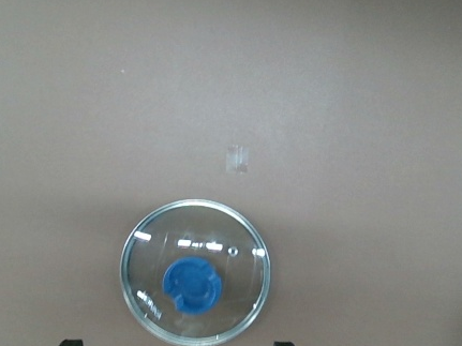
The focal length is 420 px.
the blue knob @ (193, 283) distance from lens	43 cm.
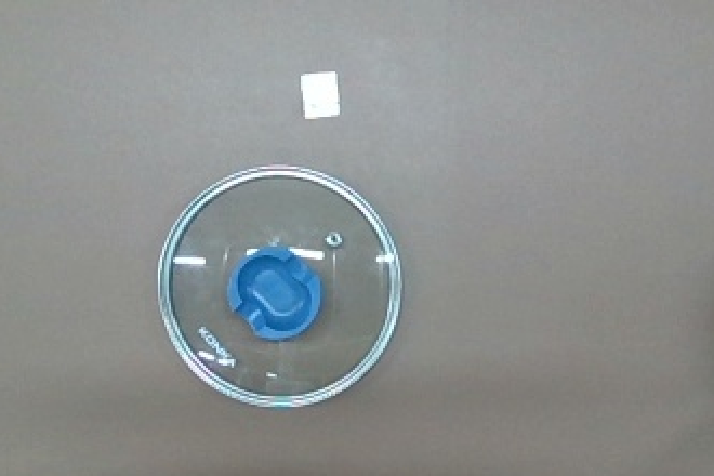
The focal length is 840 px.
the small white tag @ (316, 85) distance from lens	59 cm.
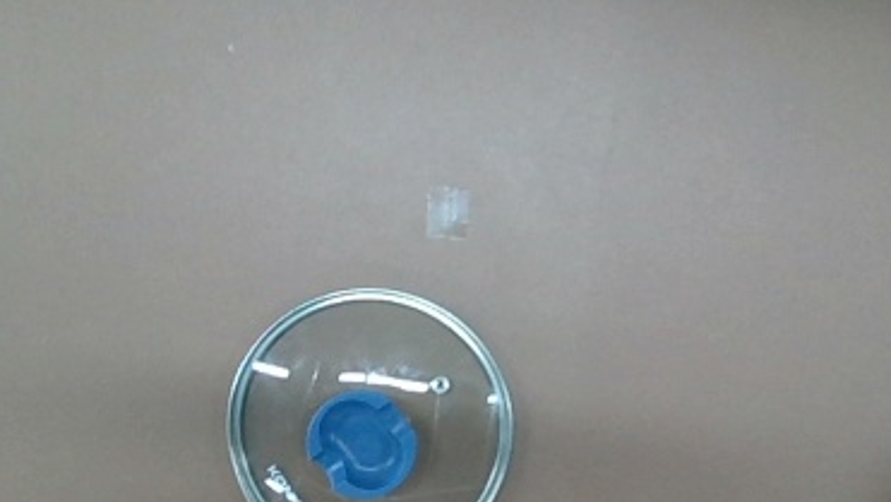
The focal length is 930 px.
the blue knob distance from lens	52 cm.
